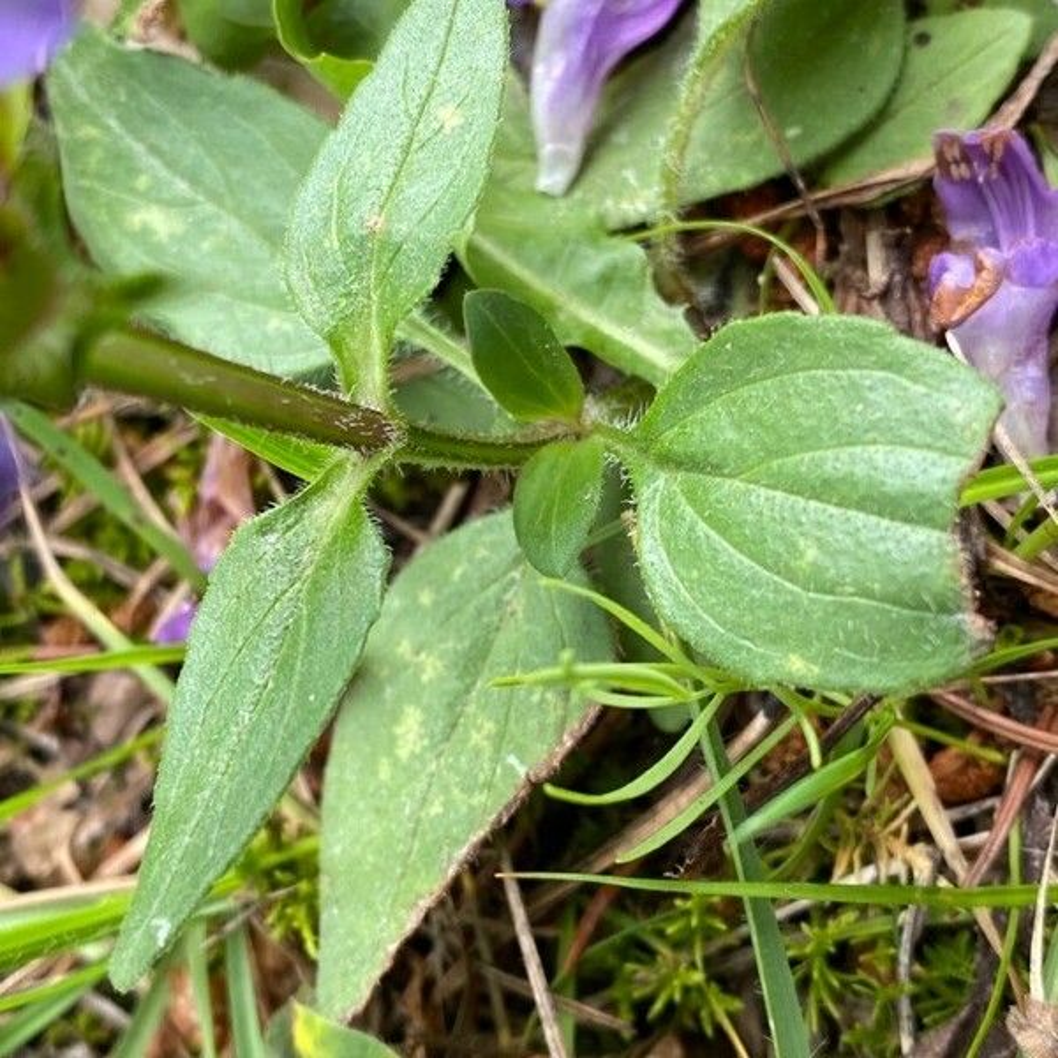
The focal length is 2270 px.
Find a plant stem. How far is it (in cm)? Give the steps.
Position in the image: (279, 404)
Opposite edges: (81, 351), (519, 464)
Apparent span = √((519 - 81)² + (464 - 351)²) = 452 px
Real span ≈ 2.9 cm
Depth = focal length · real span / apparent span = 2270 · 2.9 / 452 = 14.6 cm
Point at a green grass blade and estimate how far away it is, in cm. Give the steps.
Position in the image: (822, 893)
Opposite edges: (521, 877), (1055, 898)
Apparent span = √((1055 - 521)² + (898 - 877)²) = 534 px
Real span ≈ 3.8 cm
Depth = focal length · real span / apparent span = 2270 · 3.8 / 534 = 16.2 cm
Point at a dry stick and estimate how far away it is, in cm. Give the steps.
Position in the image: (938, 826)
Opposite edges: (896, 727), (1020, 991)
Apparent span = √((1020 - 896)² + (991 - 727)²) = 292 px
Real span ≈ 2.3 cm
Depth = focal length · real span / apparent span = 2270 · 2.3 / 292 = 17.9 cm
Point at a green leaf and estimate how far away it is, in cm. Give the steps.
Position in the image: (254, 693)
Opposite edges: (127, 984), (355, 466)
Apparent span = √((355 - 127)² + (984 - 466)²) = 566 px
Real span ≈ 3.9 cm
Depth = focal length · real span / apparent span = 2270 · 3.9 / 566 = 15.6 cm
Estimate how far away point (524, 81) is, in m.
0.207
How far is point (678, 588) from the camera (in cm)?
15.7
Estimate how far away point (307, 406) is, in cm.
15.1
